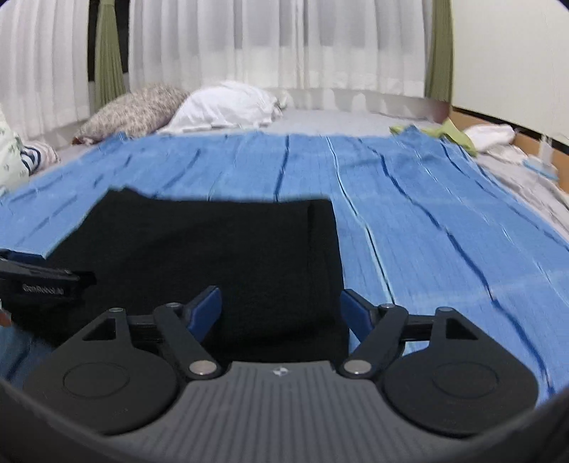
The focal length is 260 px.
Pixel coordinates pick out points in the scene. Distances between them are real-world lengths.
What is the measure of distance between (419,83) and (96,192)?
1.736 metres

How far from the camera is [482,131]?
28.90 inches

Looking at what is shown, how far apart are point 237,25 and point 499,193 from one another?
1.635 metres

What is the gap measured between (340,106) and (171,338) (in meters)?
1.726

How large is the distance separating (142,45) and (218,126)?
3.890 feet

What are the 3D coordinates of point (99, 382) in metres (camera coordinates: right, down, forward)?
(-0.042, 0.036, 0.041)

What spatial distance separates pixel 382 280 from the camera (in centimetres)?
22.6

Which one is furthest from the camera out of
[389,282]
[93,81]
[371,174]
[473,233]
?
[93,81]

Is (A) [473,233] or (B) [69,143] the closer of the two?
(A) [473,233]

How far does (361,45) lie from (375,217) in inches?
58.57

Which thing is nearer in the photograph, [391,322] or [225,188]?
[391,322]

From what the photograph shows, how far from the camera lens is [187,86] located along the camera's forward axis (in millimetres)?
1510

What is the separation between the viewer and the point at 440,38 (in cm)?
110.4

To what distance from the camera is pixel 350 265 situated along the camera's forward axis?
0.813 feet

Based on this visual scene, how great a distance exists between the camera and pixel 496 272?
0.696 ft

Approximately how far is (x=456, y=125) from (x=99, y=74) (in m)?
2.320

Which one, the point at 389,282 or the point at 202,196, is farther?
the point at 202,196

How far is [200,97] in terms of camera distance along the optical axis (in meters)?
1.012

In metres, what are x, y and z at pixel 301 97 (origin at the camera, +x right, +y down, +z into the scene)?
(0.120, -0.797, 1.544)

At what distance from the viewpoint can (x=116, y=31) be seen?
123.2 centimetres

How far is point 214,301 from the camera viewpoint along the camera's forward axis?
0.119m

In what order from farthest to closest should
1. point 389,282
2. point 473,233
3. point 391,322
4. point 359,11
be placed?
1. point 359,11
2. point 473,233
3. point 389,282
4. point 391,322

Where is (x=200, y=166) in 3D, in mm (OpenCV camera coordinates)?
(-166, -117, 511)
